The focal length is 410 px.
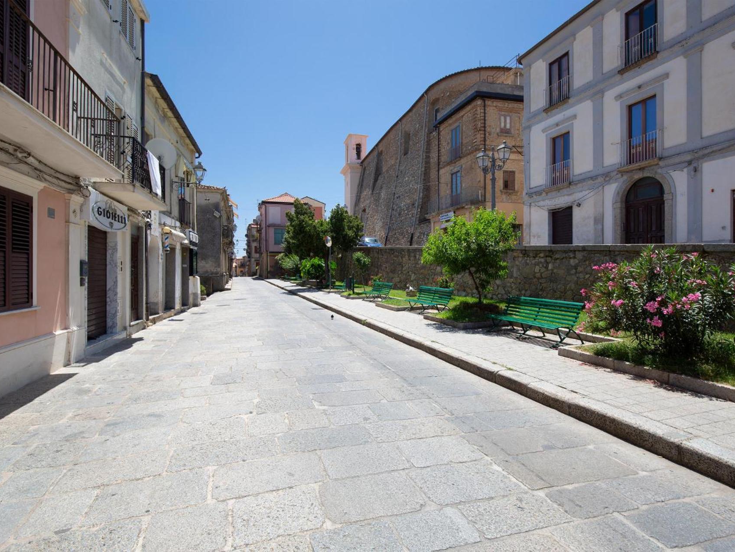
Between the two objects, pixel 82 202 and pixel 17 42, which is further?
pixel 82 202

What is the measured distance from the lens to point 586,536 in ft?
7.94

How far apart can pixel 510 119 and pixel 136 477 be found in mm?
29053

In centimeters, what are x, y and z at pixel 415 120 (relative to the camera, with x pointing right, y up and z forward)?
(451, 1461, 3880)

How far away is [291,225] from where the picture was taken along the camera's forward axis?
28554 millimetres

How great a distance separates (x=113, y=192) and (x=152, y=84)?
5402 millimetres

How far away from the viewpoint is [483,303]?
10843 mm

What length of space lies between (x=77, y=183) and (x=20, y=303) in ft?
8.13

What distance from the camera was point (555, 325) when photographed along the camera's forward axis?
7.54m

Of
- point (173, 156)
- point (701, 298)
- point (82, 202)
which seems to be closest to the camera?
point (701, 298)

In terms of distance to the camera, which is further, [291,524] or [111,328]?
[111,328]

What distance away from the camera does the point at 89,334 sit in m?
8.40

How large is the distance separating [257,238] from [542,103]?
61.1m

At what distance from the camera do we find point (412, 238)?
3513 centimetres

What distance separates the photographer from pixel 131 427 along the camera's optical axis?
4.05 meters

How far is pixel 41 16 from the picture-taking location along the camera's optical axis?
20.2 ft

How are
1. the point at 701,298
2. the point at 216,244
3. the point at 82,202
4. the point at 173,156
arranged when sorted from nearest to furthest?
the point at 701,298 < the point at 82,202 < the point at 173,156 < the point at 216,244

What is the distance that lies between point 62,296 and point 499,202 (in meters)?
24.1

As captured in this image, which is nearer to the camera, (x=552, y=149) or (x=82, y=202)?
(x=82, y=202)

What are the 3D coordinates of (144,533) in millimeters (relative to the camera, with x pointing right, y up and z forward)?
(-1307, -1504, 2389)

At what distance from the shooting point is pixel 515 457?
11.2 feet

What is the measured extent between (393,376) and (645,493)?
3.46 metres

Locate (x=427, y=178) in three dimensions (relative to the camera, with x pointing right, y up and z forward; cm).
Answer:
(507, 833, 3509)
